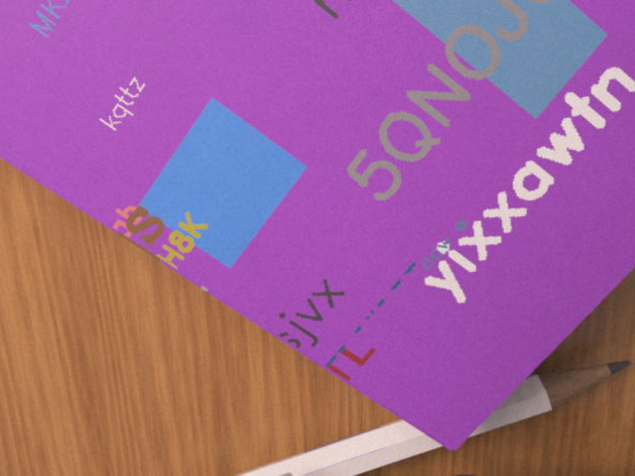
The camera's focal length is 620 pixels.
Question: Depth reading at the pencil near (413, 441)?
Answer: approximately 14.2 centimeters

Question: is the spot at (234, 342) closer than 20 centimeters to the camera
Return a boolean.
Answer: true

Question: Report the point-to-point distance between the pencil near (413, 441) and the spot at (190, 144).
Answer: approximately 8.6 centimeters

Question: The spot at (627, 271) or the spot at (160, 274), which one's closer?
Answer: the spot at (627, 271)

